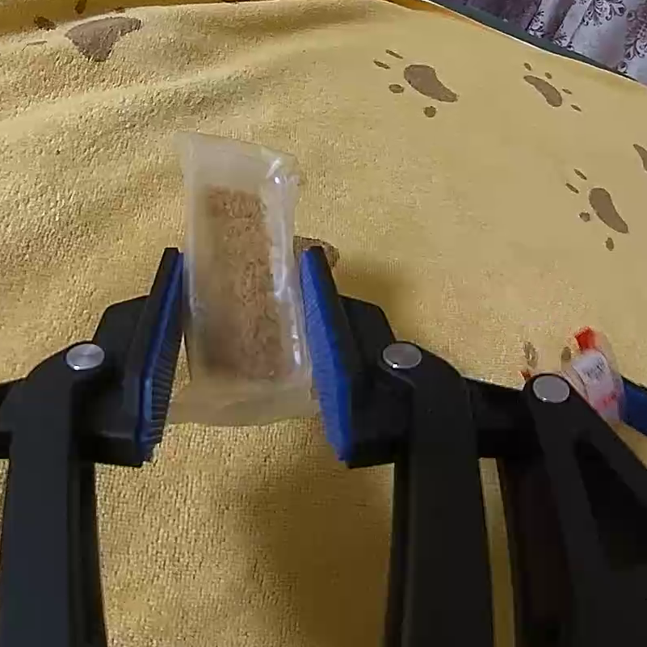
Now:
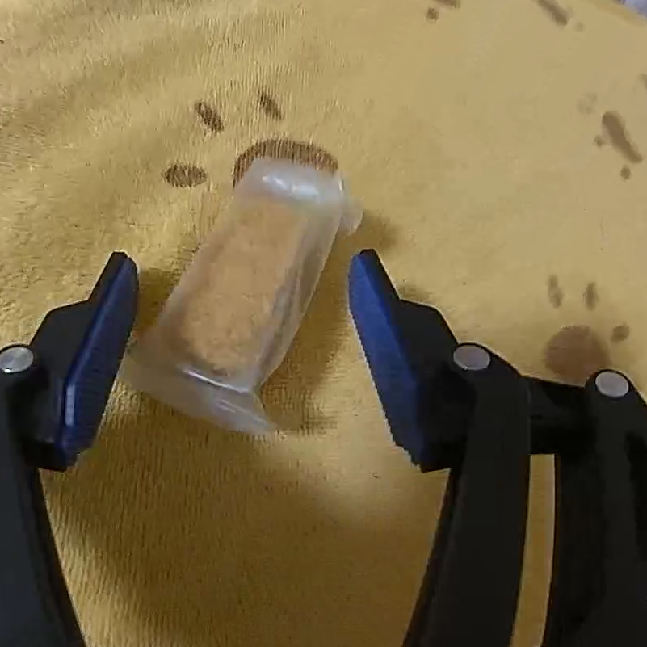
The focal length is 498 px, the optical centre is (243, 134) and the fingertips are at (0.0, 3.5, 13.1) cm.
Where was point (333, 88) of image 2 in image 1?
[340, 185]
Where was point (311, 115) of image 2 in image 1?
[321, 211]
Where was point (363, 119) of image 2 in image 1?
[367, 211]
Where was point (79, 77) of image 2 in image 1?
[125, 184]
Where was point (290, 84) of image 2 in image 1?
[302, 184]
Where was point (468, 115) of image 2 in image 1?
[460, 202]
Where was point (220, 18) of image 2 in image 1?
[242, 126]
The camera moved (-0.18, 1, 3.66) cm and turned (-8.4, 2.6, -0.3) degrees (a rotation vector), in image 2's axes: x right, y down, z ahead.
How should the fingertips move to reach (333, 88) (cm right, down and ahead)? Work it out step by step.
Same point in image 1: (340, 185)
Lens distortion: too large to triangulate
Depth ≈ 19.9 cm
Right of the camera = (x − centre x) × depth / focal length = (333 − 243) × 19.9 / 498 = 3.6 cm
Down from the camera = (y − centre y) × depth / focal length = (88 − 134) × 19.9 / 498 = -1.8 cm
Offset = (right, down, depth) − fingertips = (3.6, -1.8, 19.9) − (0.0, 3.5, 13.1) = (3.6, -5.3, 6.8) cm
Would the fingertips close on that exact spot? no
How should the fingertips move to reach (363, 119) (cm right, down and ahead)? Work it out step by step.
Same point in image 1: (367, 211)
Lens distortion: too large to triangulate
Depth ≈ 19.3 cm
Right of the camera = (x − centre x) × depth / focal length = (363 − 243) × 19.3 / 498 = 4.7 cm
Down from the camera = (y − centre y) × depth / focal length = (119 − 134) × 19.3 / 498 = -0.6 cm
Offset = (right, down, depth) − fingertips = (4.7, -0.6, 19.3) − (0.0, 3.5, 13.1) = (4.7, -4.1, 6.2) cm
Would the fingertips close on that exact spot? no
